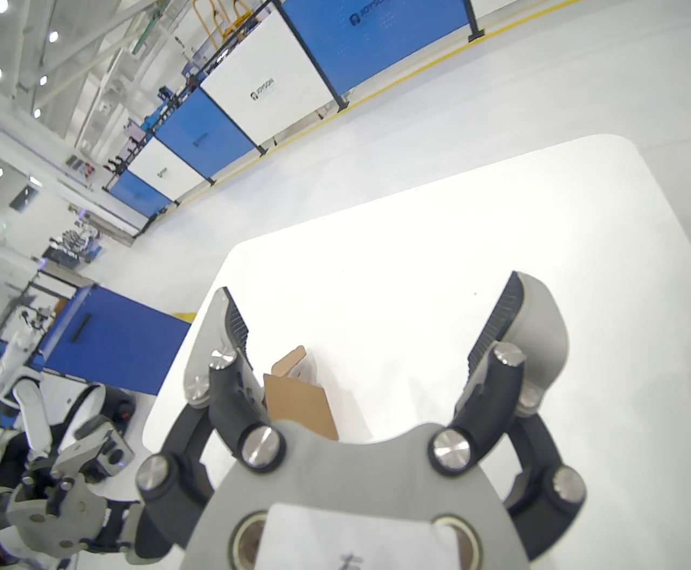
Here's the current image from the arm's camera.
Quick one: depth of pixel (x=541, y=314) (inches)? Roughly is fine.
roughly 3 in
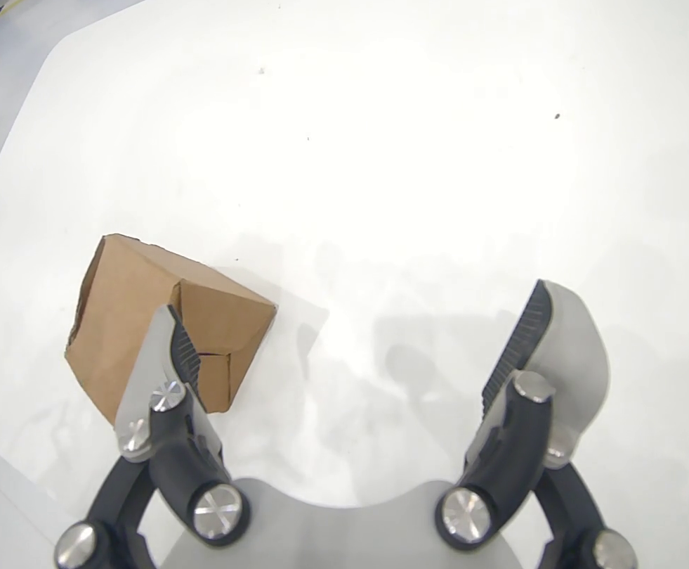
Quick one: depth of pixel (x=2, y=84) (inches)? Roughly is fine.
roughly 107 in
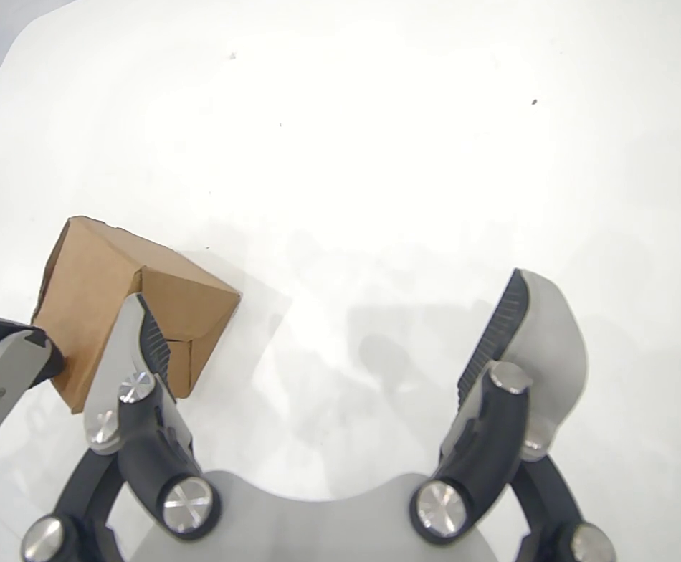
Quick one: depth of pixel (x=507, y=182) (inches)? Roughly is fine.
roughly 8 in
